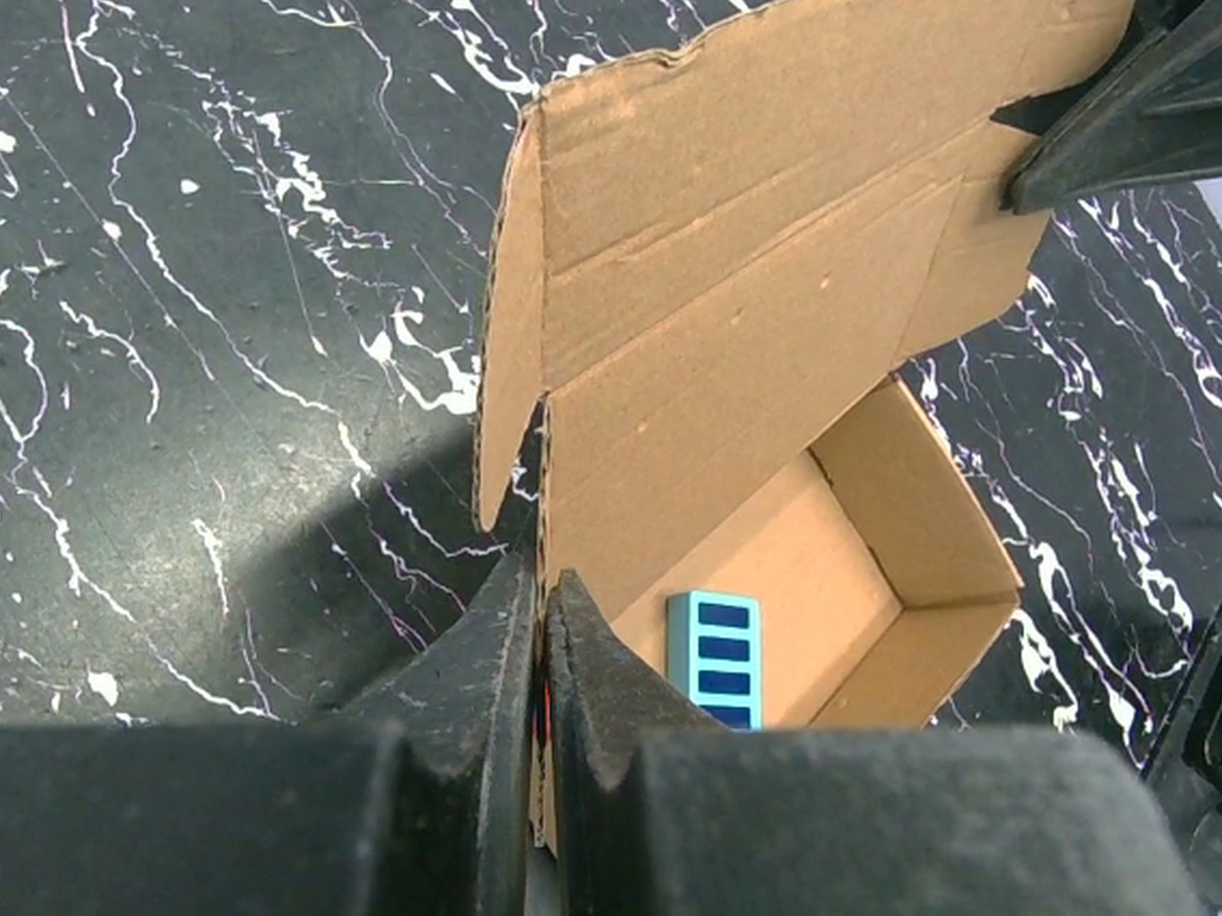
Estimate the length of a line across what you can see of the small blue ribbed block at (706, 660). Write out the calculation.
Real size ≈ 3.1 cm
Opposite edges: (669, 660), (759, 660)
Size in the image = 759 - 669 = 90 px
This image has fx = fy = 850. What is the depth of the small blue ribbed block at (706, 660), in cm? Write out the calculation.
Distance = focal length · real size / size in the image = 850 · 3.1 / 90 = 29.3 cm
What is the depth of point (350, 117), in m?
0.284
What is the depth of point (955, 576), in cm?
31.7
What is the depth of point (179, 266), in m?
0.247
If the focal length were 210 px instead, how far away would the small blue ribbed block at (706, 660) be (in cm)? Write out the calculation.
Distance = focal length · real size / size in the image = 210 · 3.1 / 90 = 7.2 cm
